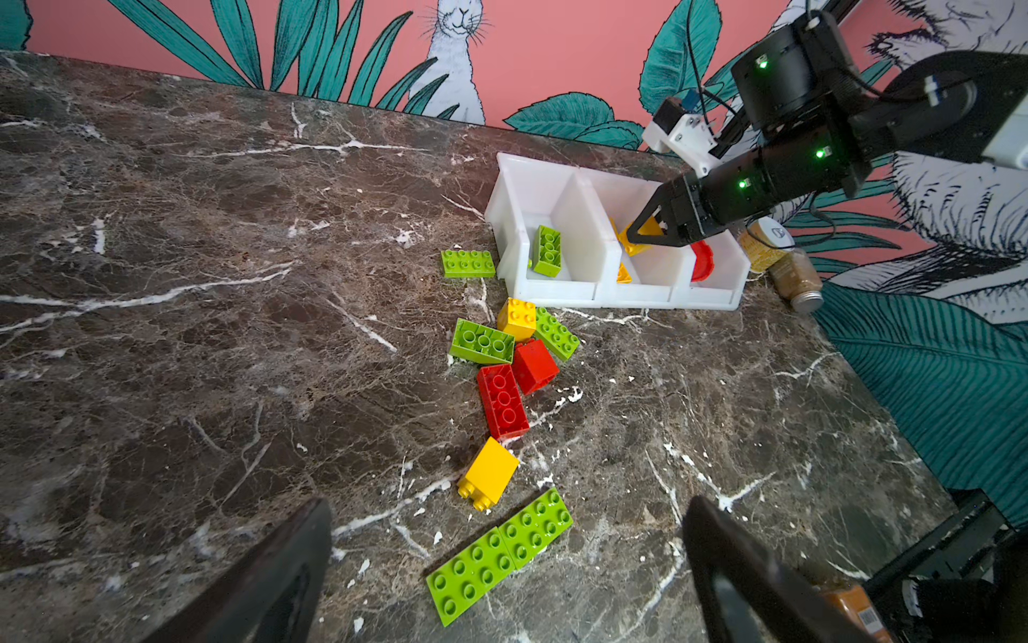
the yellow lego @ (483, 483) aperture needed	3.2 centimetres
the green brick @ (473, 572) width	3.4 centimetres
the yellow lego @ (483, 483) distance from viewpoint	28.9 centimetres
